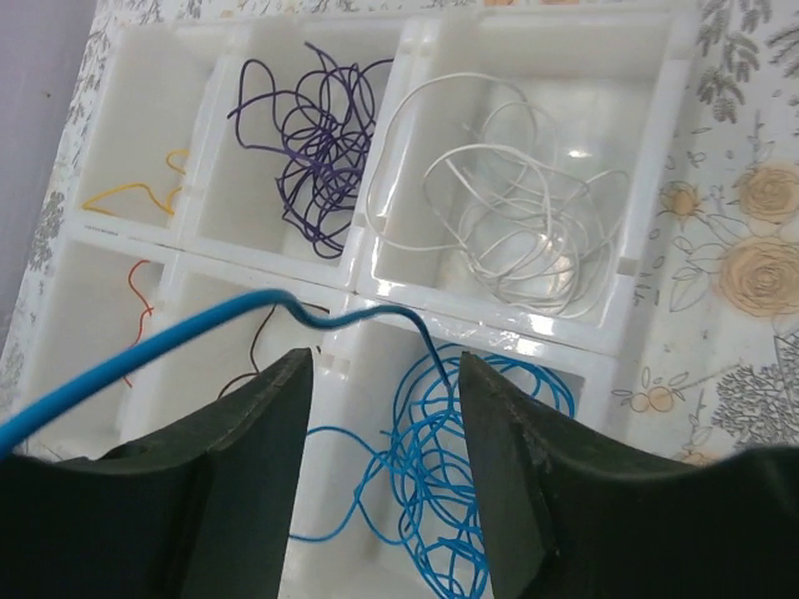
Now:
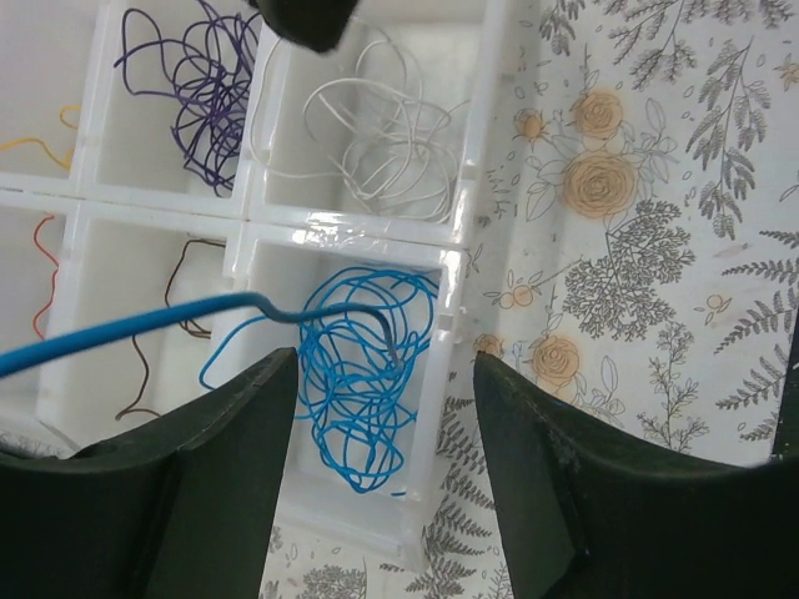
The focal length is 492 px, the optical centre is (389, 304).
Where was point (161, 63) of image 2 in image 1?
[272, 112]
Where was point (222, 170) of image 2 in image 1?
[323, 224]
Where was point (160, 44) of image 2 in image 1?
[274, 95]
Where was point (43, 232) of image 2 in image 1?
[137, 275]
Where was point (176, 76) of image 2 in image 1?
[285, 126]
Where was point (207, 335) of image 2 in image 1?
hidden
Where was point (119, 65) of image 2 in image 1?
[232, 116]
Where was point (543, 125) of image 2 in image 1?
[698, 202]
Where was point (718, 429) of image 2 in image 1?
out of view
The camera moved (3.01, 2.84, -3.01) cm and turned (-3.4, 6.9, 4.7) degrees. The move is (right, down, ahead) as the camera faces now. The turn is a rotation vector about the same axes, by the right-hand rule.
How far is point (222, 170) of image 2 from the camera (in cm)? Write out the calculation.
Same point in image 1: (323, 224)
Lens distortion: small
Corrected for the turn = (323, 224) rotated by (3.4, -6.9, -4.7) degrees = (252, 200)
Shift in x = 252 - 222 = 30 px
Pixels from centre = 252 - 389 = -137 px
Depth = (focal length * move right - pixels from centre * move ahead) / shift = (492 * 3.01 - (-137) * (-3.01)) / 30 = (1480.92 - 412.37) / 30 = 1068.55 / 30 = 35.6 cm
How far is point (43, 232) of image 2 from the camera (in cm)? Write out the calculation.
Same point in image 1: (137, 275)
Lens distortion: small
Corrected for the turn = (137, 275) rotated by (3.4, -6.9, -4.7) degrees = (53, 267)
Shift in y = 267 - 232 = 35 px
Pixels from centre = 267 - 304 = -37 px
Depth = (focal length * move down - pixels from centre * move ahead) / shift = (492 * 2.84 - (-37) * (-3.01)) / 35 = (1397.28 - 111.37) / 35 = 1285.91 / 35 = 36.7 cm
